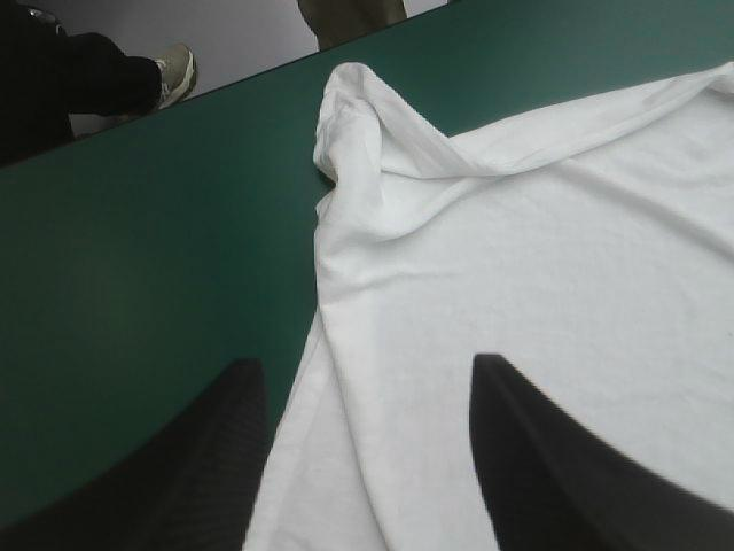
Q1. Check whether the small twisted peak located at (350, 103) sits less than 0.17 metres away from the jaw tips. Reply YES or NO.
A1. NO

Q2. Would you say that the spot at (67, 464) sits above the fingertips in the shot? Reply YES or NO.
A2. NO

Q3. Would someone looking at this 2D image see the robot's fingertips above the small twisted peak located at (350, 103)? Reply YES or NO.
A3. NO

